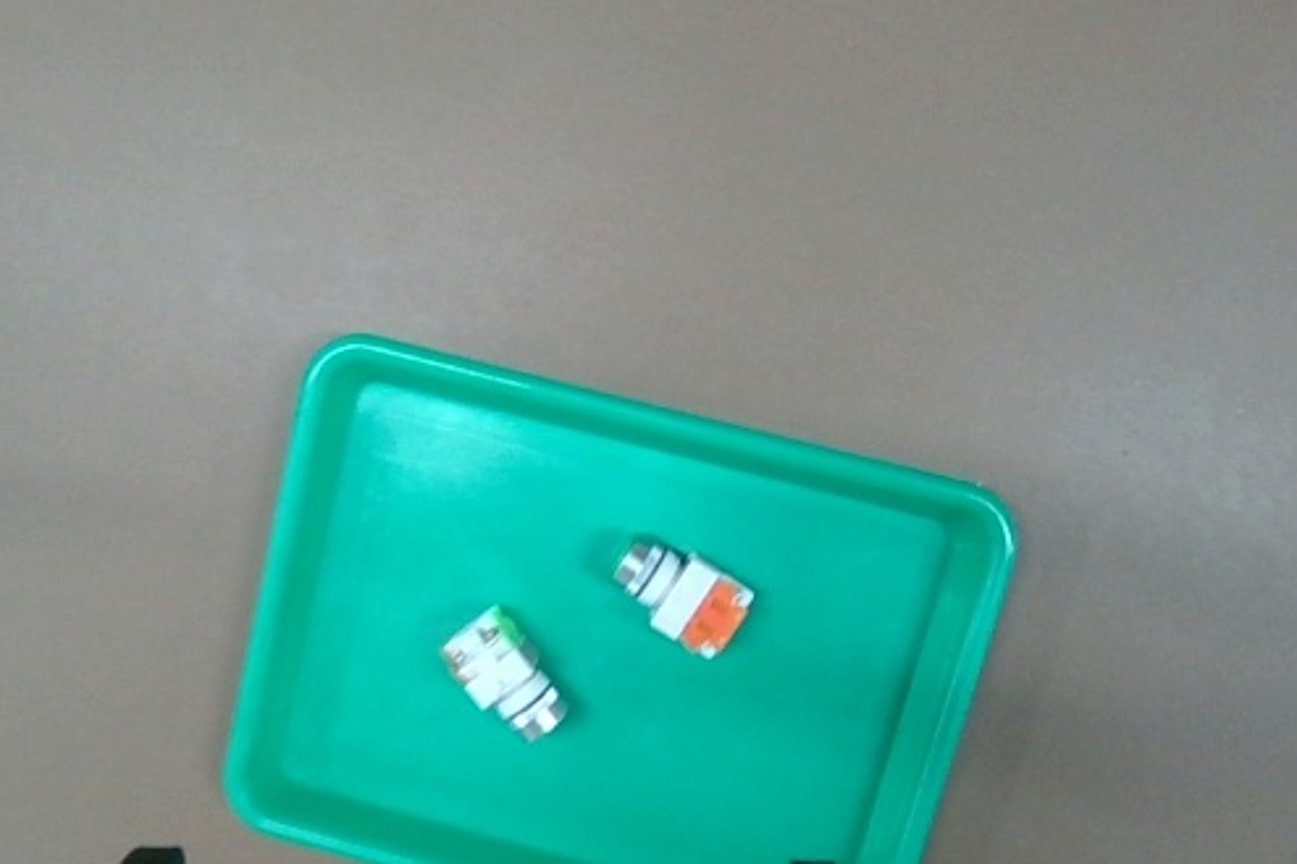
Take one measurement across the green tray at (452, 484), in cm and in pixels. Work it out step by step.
True size ≈ 33.6 cm
Edges: (264, 578), (952, 747)
Size in pixels = √((952 − 264)² + (747 − 578)²) = 708 px
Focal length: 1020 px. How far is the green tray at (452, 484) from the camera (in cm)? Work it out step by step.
Distance = focal length × true size / size in pixels = 1020 × 33.6 / 708 = 48.4 cm
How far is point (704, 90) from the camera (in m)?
0.47
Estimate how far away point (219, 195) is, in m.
0.49
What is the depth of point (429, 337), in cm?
49.3
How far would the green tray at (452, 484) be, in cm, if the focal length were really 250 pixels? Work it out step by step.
Distance = focal length × true size / size in pixels = 250 × 33.6 / 708 = 11.9 cm
